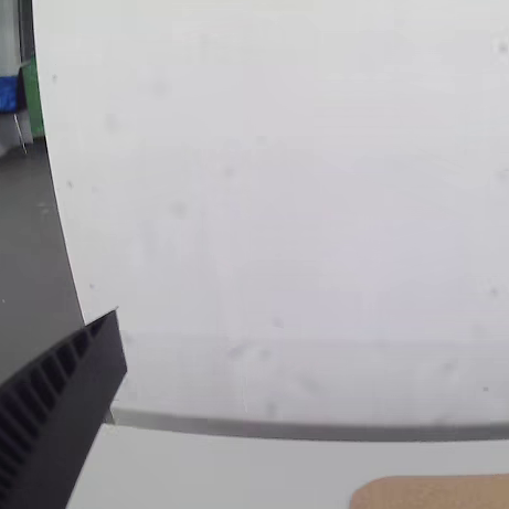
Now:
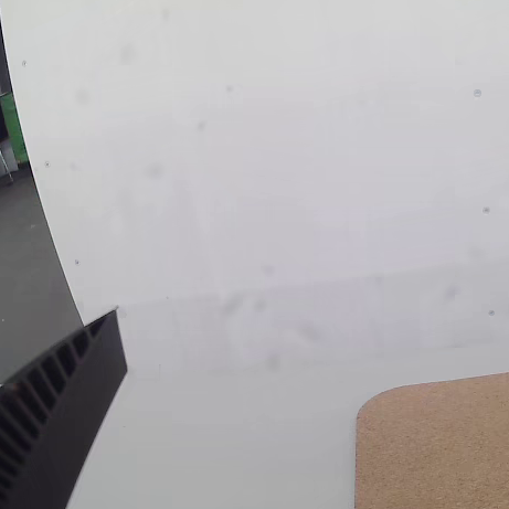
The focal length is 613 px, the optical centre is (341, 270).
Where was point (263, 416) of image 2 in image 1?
[262, 487]
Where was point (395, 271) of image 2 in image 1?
[399, 339]
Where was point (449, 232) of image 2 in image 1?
[457, 310]
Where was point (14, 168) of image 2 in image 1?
[30, 140]
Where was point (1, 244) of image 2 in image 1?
[7, 218]
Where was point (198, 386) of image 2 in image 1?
[201, 446]
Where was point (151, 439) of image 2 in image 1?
[154, 493]
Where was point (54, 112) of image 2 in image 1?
[82, 134]
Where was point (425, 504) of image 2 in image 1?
out of view
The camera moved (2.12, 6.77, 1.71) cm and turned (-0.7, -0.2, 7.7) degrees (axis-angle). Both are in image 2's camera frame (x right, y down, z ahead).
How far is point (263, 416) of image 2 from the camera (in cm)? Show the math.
Same point in image 1: (262, 487)
Lens distortion: too large to triangulate
Depth: about 46.0 cm
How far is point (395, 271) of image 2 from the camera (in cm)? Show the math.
Same point in image 1: (399, 339)
Lens distortion: small
Corrected for the turn = (399, 339) rotated by (0.7, 0.2, -7.7) degrees = (409, 323)
Parallax in y = 323 - 271 = 52 px
Pixels from centre = 323 - 270 = 53 px
Depth = (focal length * move down - pixels from centre * move ahead) / parallax = (613 * 6.77 - 53 * 1.71) / 52 = (4150.01 - 90.63) / 52 = 4059.38 / 52 = 78.1 cm
